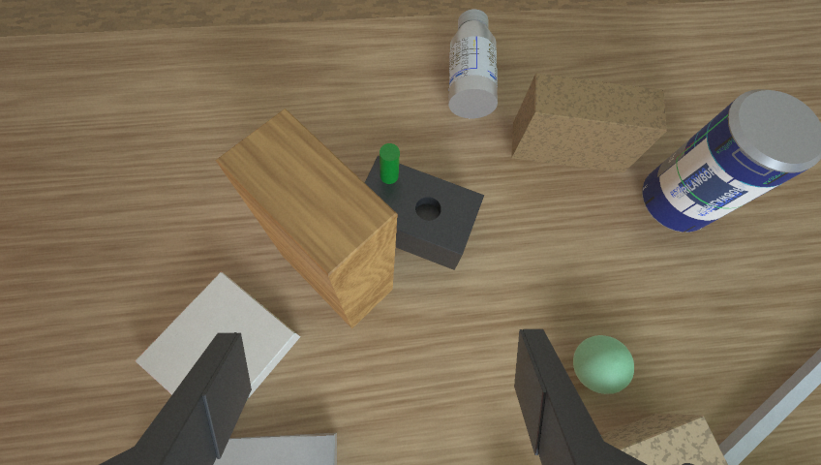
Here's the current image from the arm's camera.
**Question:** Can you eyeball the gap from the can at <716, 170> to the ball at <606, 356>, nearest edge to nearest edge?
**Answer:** 12.4 cm

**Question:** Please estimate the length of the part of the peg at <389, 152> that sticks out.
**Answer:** 3.7 cm

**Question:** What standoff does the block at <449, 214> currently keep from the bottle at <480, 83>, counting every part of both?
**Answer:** 8.7 cm

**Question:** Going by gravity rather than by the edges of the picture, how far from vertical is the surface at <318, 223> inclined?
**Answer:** 90 degrees

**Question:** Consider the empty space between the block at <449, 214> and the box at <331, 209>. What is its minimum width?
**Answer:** 1.2 cm

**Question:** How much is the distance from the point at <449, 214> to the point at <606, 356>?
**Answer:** 15.4 cm

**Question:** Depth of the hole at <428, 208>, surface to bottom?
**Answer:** 1.3 cm

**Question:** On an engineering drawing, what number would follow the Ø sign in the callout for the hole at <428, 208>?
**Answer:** 2.0 cm

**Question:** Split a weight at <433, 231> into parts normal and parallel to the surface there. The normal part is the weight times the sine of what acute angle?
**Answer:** 90 degrees

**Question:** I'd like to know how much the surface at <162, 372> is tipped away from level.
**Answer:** 0 degrees

